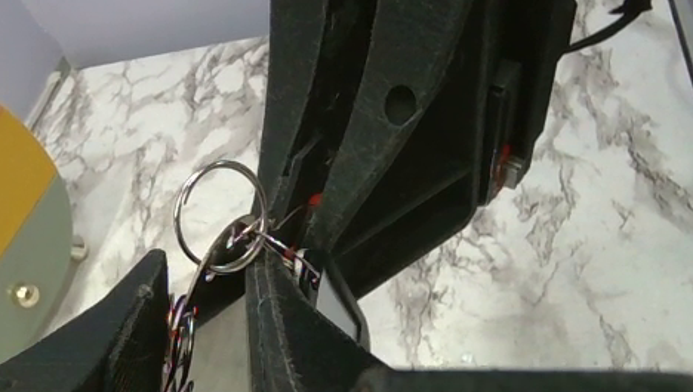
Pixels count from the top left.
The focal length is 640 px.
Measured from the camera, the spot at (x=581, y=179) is 20.3 in away.
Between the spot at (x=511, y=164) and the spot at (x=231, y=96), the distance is 21.3 in.
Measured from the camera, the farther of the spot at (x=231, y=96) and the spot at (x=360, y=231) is the spot at (x=231, y=96).
